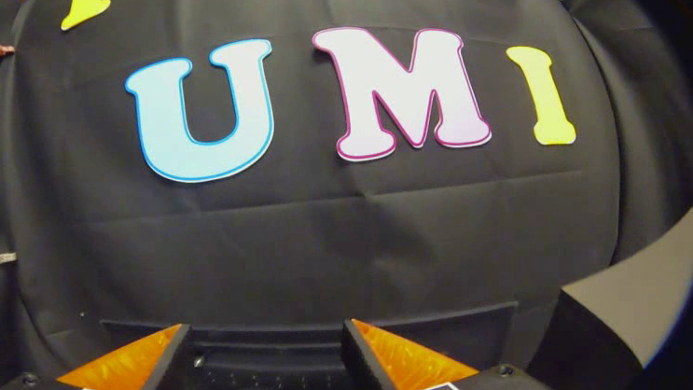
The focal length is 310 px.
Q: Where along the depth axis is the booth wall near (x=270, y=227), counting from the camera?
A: Looks like 55.4 centimeters.
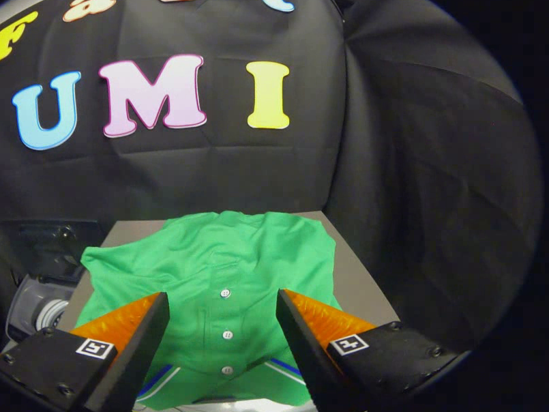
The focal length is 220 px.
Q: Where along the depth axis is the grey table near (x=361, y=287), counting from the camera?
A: Looks like 24.6 centimeters.
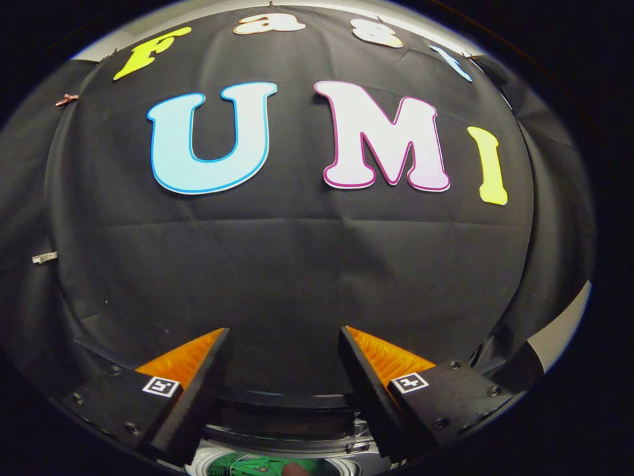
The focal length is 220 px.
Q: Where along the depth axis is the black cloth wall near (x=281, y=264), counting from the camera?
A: Looks like 45.5 centimeters.
